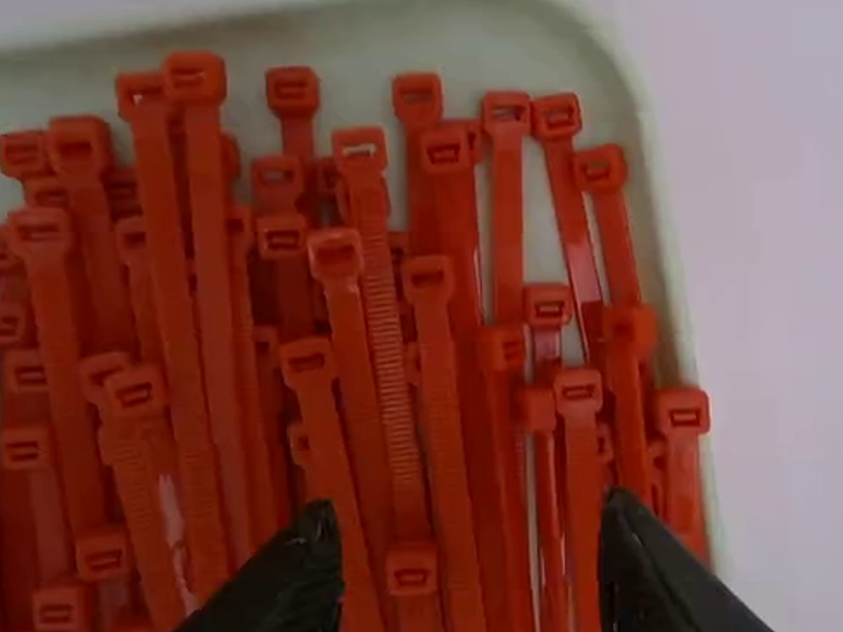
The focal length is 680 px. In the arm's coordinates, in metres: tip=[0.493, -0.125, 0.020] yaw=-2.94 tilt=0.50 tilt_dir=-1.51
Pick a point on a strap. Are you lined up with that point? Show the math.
Strap: at (306, 360)
Spot straight below the gripper: (459, 474)
Error right in the picture ≈ -0.027 m
Error up in the picture ≈ 0.022 m
Picture right, in the arm's axes = (cos(yaw), sin(yaw)) = (cos(-2.94), sin(-2.94)) = (-0.980, -0.200)
Picture up, in the arm's axes = (-sin(yaw), cos(yaw)) = (0.200, -0.980)
Move = error right × picture right + error up × picture up = -0.027 × (-0.980, -0.200) + 0.022 × (0.200, -0.980) = (0.031, -0.016) m
Goal = tip + move = (0.493, -0.125) + (0.031, -0.016) = (0.524, -0.141) m
Distance to move = √(0.031² + (-0.016)²) = 0.035 m
Lined up (within 0.02 m)? 0.035 ≥ 0.02, so no
